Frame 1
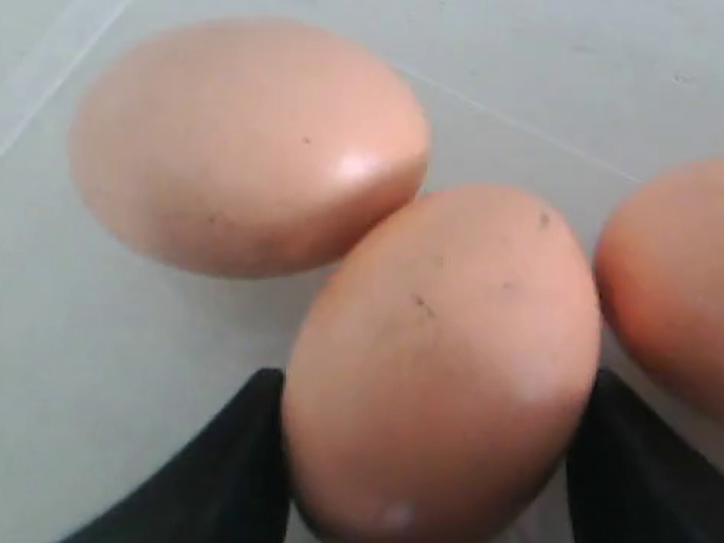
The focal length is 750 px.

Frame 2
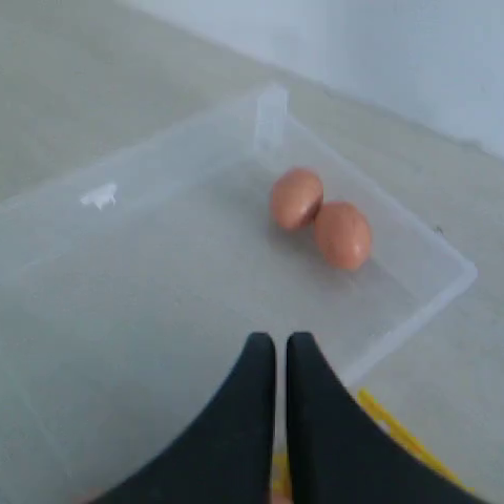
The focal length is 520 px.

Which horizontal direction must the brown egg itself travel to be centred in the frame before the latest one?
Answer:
right
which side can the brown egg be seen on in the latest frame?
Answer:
right
